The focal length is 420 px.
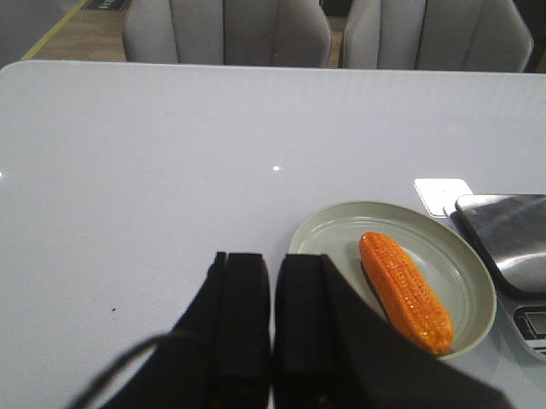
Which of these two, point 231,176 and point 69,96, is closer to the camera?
point 231,176

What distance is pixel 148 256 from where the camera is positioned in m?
0.444

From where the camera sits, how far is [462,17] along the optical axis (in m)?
1.099

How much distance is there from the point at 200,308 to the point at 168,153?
530mm

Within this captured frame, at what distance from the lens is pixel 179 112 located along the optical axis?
68.7 centimetres

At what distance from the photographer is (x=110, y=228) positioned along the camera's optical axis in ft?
1.552

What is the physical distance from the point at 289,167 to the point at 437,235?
215 millimetres

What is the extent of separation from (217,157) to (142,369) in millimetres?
536

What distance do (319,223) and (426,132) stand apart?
0.322 meters

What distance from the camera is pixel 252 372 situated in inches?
2.82

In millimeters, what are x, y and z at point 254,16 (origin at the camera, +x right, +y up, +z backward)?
(-48, 424, -1054)

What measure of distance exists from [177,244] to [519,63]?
99.9 cm

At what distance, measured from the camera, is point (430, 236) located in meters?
0.469

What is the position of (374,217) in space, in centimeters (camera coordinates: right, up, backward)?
(11.8, -3.8, -48.8)

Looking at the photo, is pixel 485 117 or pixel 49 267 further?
pixel 485 117

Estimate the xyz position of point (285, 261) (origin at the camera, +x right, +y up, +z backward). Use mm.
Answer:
(3, -20, -108)

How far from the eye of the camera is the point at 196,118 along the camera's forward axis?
67.3cm

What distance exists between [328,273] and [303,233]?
34.9 centimetres

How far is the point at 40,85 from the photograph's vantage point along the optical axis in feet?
2.380

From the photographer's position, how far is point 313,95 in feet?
2.507

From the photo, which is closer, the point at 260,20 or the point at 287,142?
the point at 287,142

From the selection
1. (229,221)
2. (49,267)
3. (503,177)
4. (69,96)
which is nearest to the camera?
(49,267)

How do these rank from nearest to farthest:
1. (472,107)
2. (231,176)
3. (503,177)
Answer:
(231,176) < (503,177) < (472,107)
